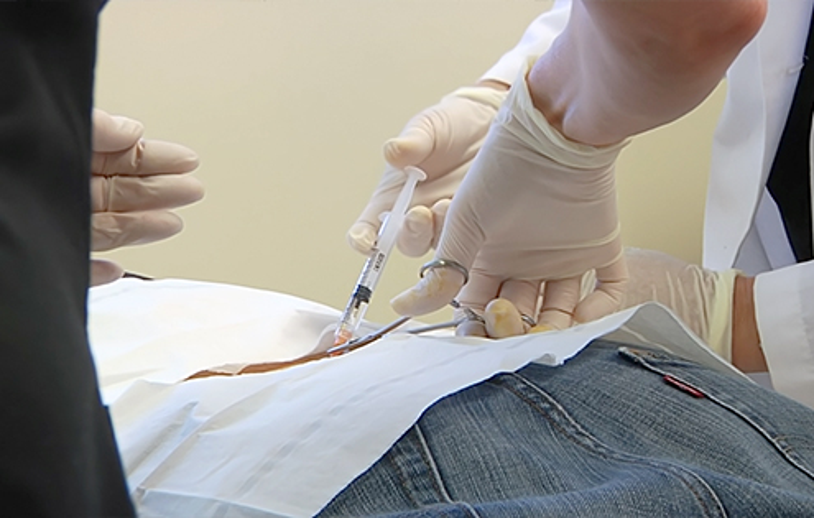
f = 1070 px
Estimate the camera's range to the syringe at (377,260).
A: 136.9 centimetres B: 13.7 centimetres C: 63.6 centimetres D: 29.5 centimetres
C
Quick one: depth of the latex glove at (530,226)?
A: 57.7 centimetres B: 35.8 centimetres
A
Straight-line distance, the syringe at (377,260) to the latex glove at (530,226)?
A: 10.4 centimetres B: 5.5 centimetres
A
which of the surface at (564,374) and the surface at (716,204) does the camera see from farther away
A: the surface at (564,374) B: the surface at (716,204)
B
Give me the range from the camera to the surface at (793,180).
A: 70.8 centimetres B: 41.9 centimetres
A
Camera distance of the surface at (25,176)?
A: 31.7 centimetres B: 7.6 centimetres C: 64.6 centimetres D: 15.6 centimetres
A
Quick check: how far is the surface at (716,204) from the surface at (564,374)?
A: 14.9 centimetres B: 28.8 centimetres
B
